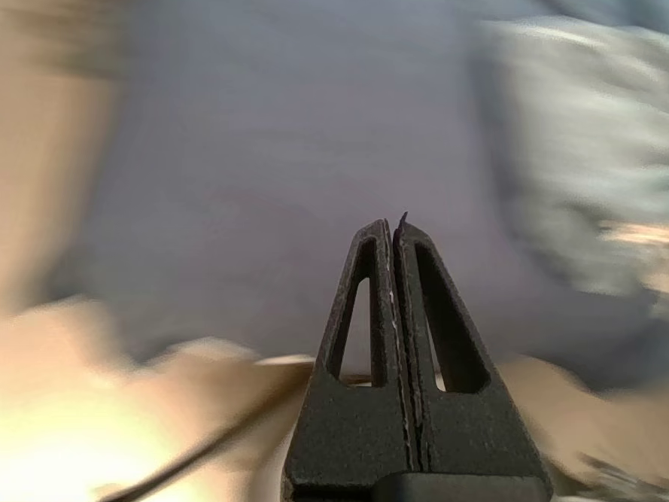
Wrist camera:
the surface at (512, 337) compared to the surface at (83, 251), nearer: the surface at (83, 251)
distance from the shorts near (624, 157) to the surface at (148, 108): 18.2 inches
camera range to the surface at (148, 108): 17.2 inches
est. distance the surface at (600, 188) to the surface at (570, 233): 2.1 inches
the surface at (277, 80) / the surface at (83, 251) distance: 9.1 inches
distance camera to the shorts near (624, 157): 19.1 inches
